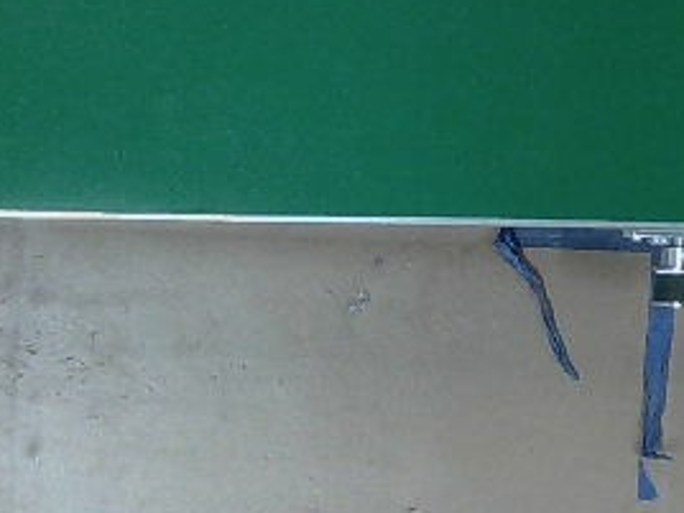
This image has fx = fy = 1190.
- How far from point (409,116) is point (118,450) in m? Use a full sentence.
- A straight line from point (118,450) to point (409,116) would be 0.188 m long.
- Is the camera more than 0.75 m away from point (340,233)?
- no
- Point (187,417) or point (409,116): which one is nearer the camera? Use a full sentence.
- Of point (187,417) and point (409,116), the camera is closer to point (409,116).
- Looking at this photo, what's the depth of point (118,450) in m? Use a full sentence.
- The distance from the camera to point (118,450) comes out to 0.480 m.
- Estimate the distance from the camera to point (297,358). I need it in m. Use a full sentence.
- In camera coordinates, point (297,358) has a depth of 0.469 m.
- Distance of point (593,294) relative to point (396,177) in m? Use a full sentence.
- The distance of point (396,177) from point (593,294) is about 0.109 m.
- Point (593,294) further away than point (396,177)?
- yes
